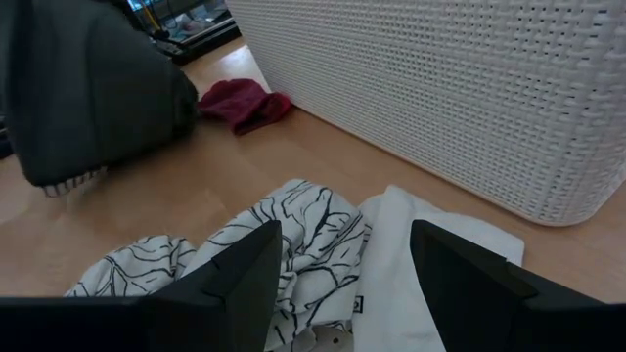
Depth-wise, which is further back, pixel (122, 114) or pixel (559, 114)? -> pixel (122, 114)
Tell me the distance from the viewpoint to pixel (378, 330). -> 15.1 centimeters
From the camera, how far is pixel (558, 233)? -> 17.3 centimeters
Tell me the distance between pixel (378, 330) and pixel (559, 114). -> 12.2 centimeters
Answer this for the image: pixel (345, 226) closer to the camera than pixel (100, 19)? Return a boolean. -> true
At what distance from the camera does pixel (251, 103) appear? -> 36.2 centimeters
